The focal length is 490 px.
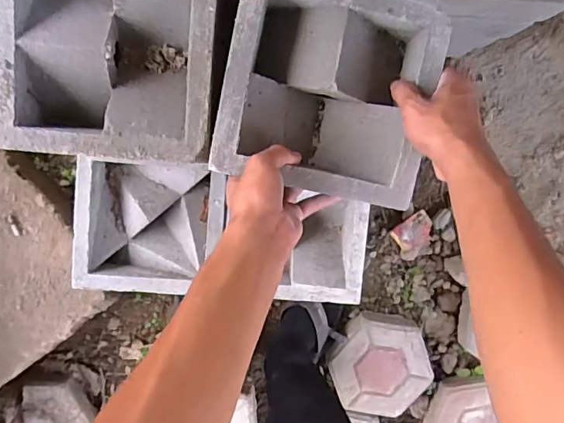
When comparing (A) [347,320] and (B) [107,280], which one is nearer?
(B) [107,280]

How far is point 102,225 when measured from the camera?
709 millimetres

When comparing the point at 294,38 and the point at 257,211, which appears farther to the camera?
the point at 294,38

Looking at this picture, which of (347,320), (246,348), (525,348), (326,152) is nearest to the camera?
(525,348)

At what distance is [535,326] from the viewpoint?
0.918 ft

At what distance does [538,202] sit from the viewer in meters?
0.955

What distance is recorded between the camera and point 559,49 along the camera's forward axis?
91.0cm

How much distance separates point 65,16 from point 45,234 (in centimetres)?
52.2

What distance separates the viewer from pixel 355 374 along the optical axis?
99.4 cm

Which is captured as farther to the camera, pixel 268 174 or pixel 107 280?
pixel 107 280

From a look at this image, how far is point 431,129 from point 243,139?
6.83 inches

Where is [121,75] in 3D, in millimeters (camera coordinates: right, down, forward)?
(-164, -140, 503)

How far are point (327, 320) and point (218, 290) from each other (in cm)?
66.6

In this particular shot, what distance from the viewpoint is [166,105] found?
474 millimetres

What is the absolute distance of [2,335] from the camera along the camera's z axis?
91.6cm

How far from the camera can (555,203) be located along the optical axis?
952 millimetres

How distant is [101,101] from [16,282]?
0.551 m

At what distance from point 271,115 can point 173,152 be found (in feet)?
0.332

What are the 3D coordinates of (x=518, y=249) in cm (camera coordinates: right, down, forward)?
(15.5, 2.5, 31.1)

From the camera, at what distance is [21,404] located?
101.1 centimetres

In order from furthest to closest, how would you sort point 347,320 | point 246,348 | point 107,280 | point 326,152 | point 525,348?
point 347,320, point 107,280, point 326,152, point 246,348, point 525,348

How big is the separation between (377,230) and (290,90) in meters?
0.569

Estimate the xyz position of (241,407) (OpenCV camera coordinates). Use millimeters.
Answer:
(-81, 398, 1010)
